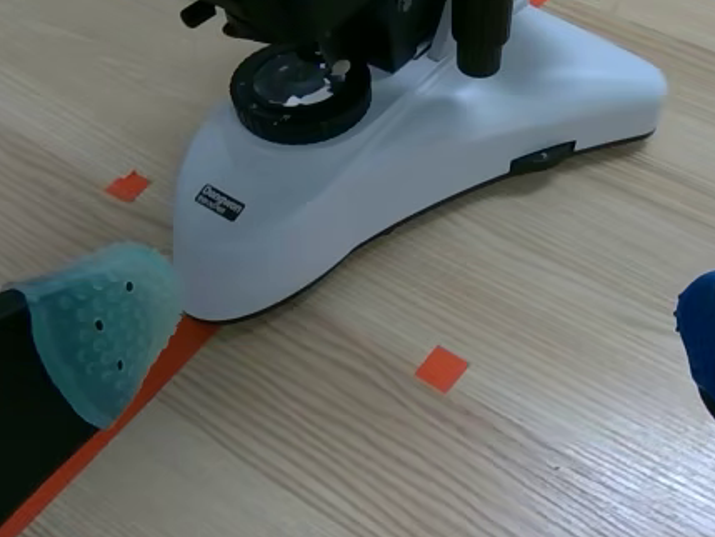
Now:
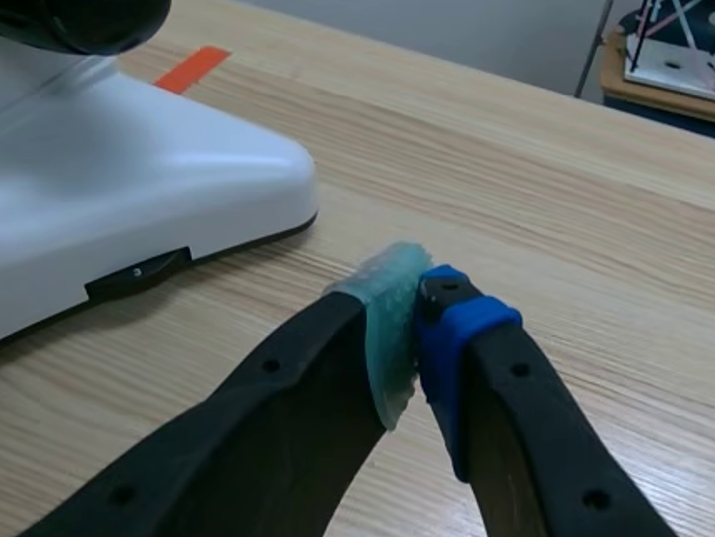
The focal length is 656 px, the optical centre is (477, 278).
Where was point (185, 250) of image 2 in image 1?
[573, 143]
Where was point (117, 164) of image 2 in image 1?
[542, 73]
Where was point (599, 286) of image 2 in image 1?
out of view
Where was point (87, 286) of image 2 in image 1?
[512, 161]
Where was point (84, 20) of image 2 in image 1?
out of view
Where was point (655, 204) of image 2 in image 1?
out of view
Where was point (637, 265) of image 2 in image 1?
out of view
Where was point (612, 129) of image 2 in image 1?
out of view
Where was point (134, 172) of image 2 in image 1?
[553, 81]
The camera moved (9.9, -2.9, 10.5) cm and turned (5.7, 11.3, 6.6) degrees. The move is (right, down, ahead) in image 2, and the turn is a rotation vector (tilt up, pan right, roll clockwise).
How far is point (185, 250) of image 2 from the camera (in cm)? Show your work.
Same point in image 1: (573, 143)
Lens distortion: small
With the camera's turn undone = (573, 143) rotated by (-5.7, -11.3, -6.6) degrees = (431, 208)
Disparity in x = 431 − 185 = 246 px
Pixels from centre = 431 − 477 = -46 px
Depth = (focal length × move right − pixels from centre × move ahead) / disparity = (656 × 9.9 − (-46) × 10.5) / 246 = (6494.4 − (-483)) / 246 = 6977.4 / 246 = 28.4 cm
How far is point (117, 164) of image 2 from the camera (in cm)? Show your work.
Same point in image 1: (542, 73)
Lens distortion: small
With the camera's turn undone = (542, 73) rotated by (-5.7, -11.3, -6.6) degrees = (393, 144)
Disparity in x = 393 − 117 = 276 px
Pixels from centre = 393 − 477 = -84 px
Depth = (focal length × move right − pixels from centre × move ahead) / disparity = (656 × 9.9 − (-84) × 10.5) / 276 = (6494.4 − (-882)) / 276 = 7376.4 / 276 = 26.7 cm
